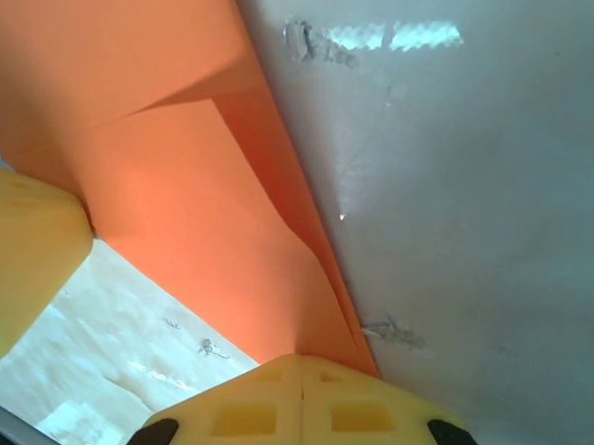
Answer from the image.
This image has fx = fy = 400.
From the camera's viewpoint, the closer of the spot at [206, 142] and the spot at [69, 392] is the spot at [206, 142].
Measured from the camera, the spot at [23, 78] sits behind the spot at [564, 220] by 4.1 centimetres.
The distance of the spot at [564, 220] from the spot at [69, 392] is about 20.2 centimetres.
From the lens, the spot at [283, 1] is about 5.9 centimetres away.
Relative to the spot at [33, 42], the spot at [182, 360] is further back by 3.1 centimetres.
